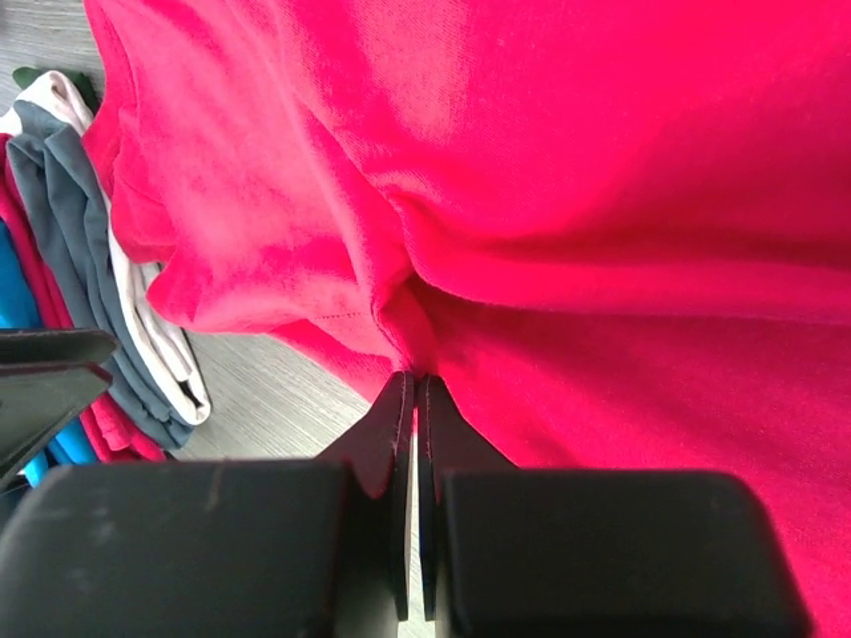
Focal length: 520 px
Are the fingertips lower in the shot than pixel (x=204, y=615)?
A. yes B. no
B

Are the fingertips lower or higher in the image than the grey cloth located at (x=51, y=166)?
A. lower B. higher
A

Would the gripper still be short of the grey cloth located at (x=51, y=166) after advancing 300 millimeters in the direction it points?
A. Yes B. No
B

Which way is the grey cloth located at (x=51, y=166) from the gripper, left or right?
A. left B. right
A

